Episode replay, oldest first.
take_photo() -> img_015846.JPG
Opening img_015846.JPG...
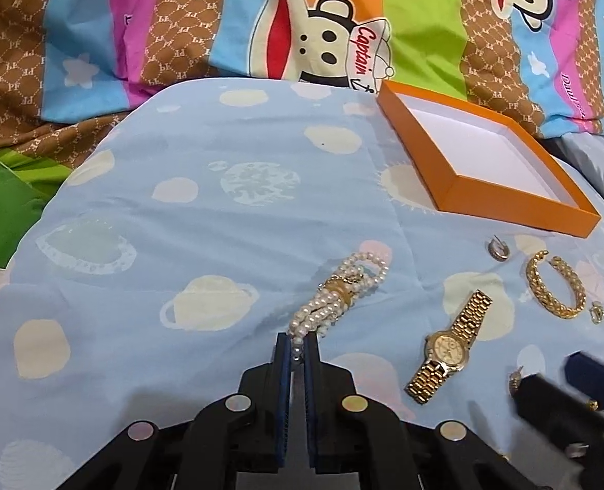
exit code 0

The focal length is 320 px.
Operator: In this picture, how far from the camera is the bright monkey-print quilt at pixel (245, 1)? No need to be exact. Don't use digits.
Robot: three hundred fifty-four millimetres
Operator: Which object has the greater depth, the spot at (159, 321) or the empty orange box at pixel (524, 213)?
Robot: the empty orange box at pixel (524, 213)
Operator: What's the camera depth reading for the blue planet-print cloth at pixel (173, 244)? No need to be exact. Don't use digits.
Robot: one hundred fifty-nine millimetres
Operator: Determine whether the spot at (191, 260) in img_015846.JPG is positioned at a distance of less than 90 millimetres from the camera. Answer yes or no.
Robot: no
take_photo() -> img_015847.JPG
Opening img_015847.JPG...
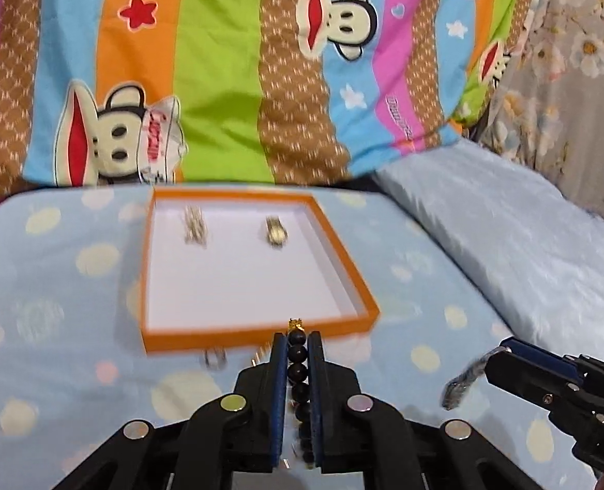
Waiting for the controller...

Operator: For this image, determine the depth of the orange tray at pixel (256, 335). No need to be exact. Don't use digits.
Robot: two hundred forty-four millimetres
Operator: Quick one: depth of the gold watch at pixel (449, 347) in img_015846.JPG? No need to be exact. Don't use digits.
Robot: one hundred thirty-six millimetres
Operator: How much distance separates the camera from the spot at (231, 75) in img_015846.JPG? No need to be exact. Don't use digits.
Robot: three hundred eighty-seven millimetres
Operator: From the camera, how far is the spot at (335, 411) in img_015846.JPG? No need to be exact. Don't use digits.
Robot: seventy-five millimetres
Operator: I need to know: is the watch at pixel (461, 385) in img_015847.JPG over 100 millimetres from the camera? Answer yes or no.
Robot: yes
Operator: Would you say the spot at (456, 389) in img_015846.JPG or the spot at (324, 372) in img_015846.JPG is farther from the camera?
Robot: the spot at (456, 389) in img_015846.JPG
